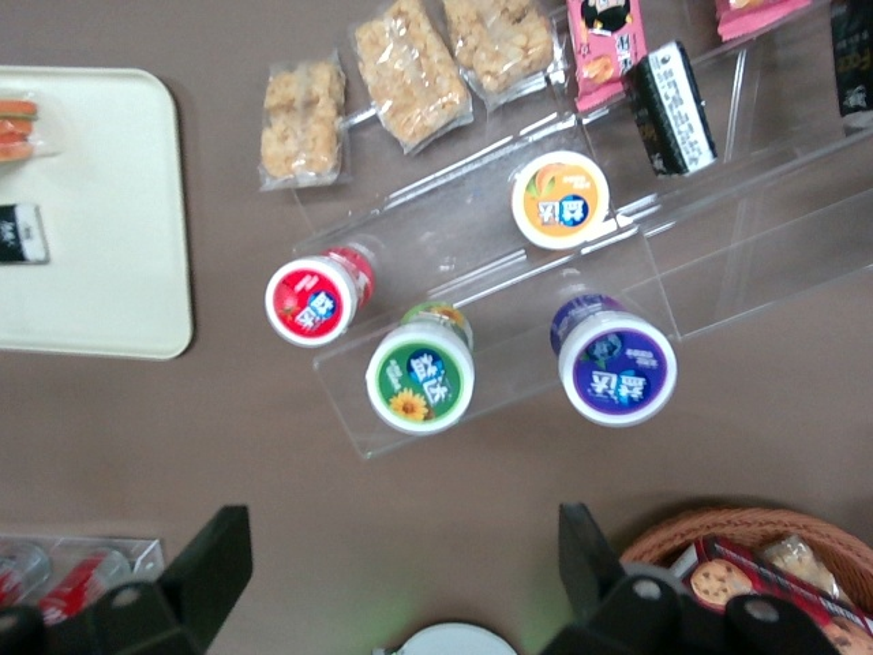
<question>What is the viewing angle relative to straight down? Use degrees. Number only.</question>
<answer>15</answer>
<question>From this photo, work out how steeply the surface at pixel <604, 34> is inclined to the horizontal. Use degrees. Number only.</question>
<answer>3</answer>
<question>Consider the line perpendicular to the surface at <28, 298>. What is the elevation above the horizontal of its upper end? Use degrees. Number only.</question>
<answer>89</answer>
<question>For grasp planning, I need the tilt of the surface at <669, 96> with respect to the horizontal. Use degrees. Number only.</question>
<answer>6</answer>
